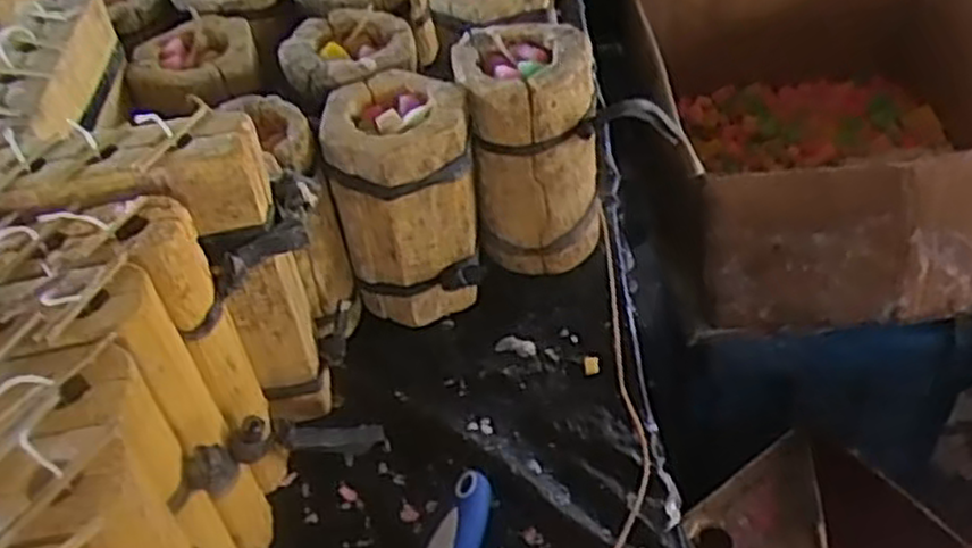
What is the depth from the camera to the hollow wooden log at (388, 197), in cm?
60.6
